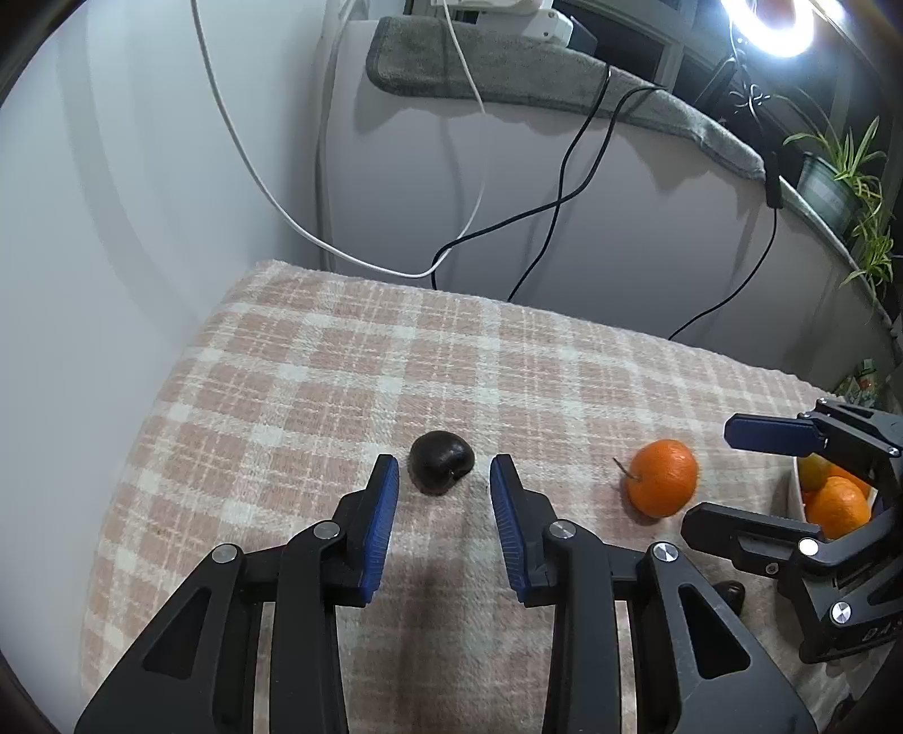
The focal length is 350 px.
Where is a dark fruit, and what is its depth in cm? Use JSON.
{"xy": [440, 457], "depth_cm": 12.9}
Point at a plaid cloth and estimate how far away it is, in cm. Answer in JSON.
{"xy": [308, 375], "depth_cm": 16.3}
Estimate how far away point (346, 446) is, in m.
0.143
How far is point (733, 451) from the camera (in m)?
0.175
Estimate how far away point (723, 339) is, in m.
0.417
